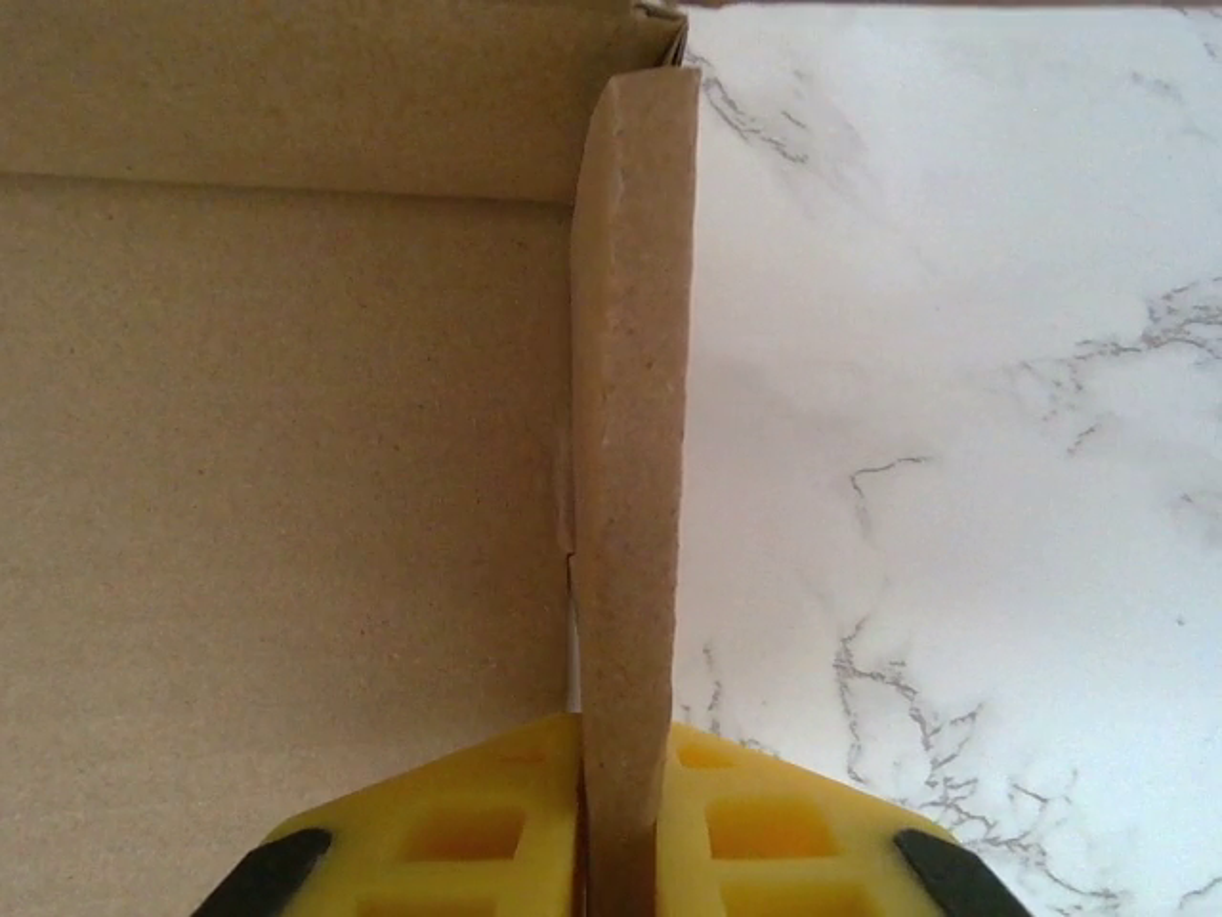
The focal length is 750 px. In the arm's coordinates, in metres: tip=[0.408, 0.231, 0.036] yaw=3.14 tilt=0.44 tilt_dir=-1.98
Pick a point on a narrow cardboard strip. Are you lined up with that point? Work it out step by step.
Narrow cardboard strip: pixel (638, 170)
Going straight down, the gripper lands at: (615, 755)
Error right in the image ~ -0.005 m (measured in the arm's xy plane; from this camera angle, the point appears right of the landing spot)
Error up in the image ~ 0.059 m
Image right, in the arm's axes = (cos(yaw), sin(yaw)) = (cos(3.14), sin(3.14)) = (-1.000, 0.002)
Image up, in the arm's axes = (-sin(yaw), cos(yaw)) = (-0.002, -1.000)
Move = error right * image right + error up * image up = -0.005 * (-1.000, 0.002) + 0.059 * (-0.002, -1.000) = (0.005, -0.059) m
Goal = tip + move = (0.408, 0.231) + (0.005, -0.059) = (0.413, 0.172) m
Distance to move = sqrt(0.005**2 + (-0.059)**2) = 0.059 m
Lined up (within 0.02 m)? 0.059 >= 0.02, so no
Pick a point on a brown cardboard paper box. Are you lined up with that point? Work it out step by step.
Brown cardboard paper box: pixel (340, 362)
Going straight down, the gripper lands at: (615, 755)
Error right in the image ~ -0.036 m
Error up in the image ~ 0.050 m
Image right, in the arm's axes = (cos(yaw), sin(yaw)) = (cos(3.14), sin(3.14)) = (-1.000, 0.002)
Image up, in the arm's axes = (-sin(yaw), cos(yaw)) = (-0.002, -1.000)
Move = error right * image right + error up * image up = -0.036 * (-1.000, 0.002) + 0.050 * (-0.002, -1.000) = (0.036, -0.050) m
Goal = tip + move = (0.408, 0.231) + (0.036, -0.050) = (0.444, 0.181) m
Distance to move = sqrt(0.036**2 + (-0.050)**2) = 0.062 m
Lined up (within 0.02 m)? 0.062 >= 0.02, so no
